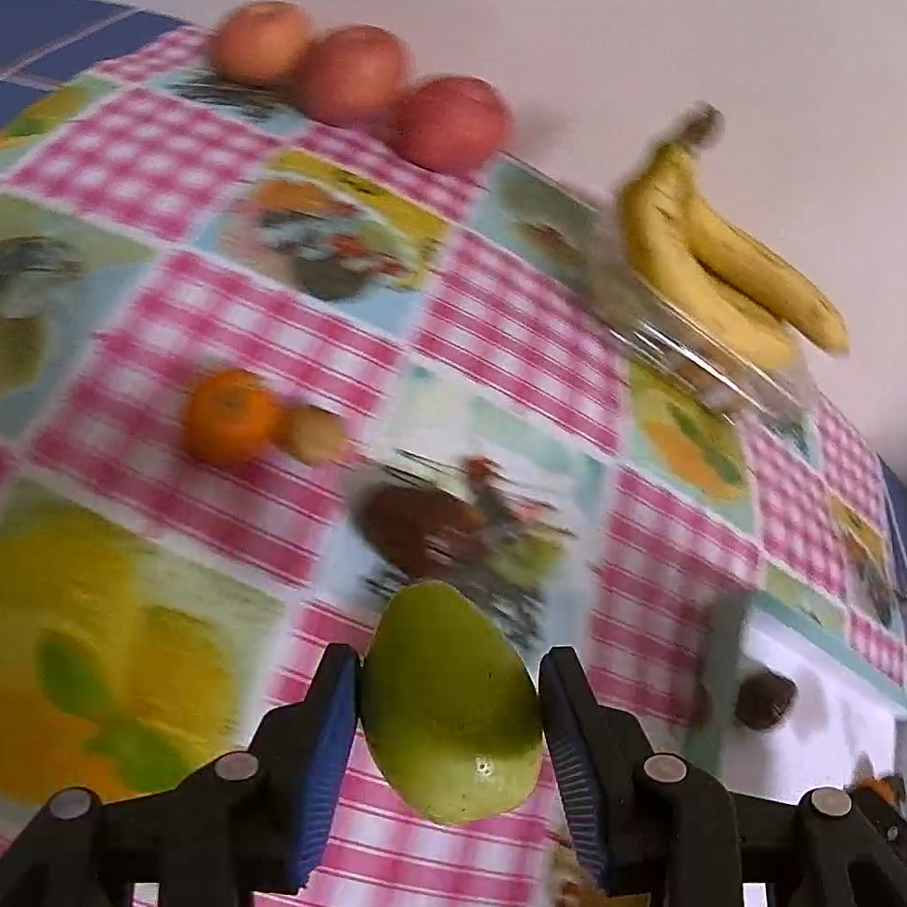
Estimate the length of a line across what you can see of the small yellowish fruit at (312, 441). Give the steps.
Physical span ≈ 2.2 cm
Endpoints: (304, 463), (325, 411)
Span in the image = sqrt((325 - 304)^2 + (463 - 411)^2) = 56 px
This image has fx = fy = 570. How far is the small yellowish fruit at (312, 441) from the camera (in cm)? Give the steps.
Distance = focal length * physical span / span in the image = 570 * 2.2 / 56 = 22.4 cm
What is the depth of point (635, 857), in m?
0.06
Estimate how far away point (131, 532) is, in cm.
18.4
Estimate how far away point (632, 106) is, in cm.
33.8
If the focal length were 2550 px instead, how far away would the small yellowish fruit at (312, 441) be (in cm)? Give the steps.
Distance = focal length * physical span / span in the image = 2550 * 2.2 / 56 = 100.2 cm
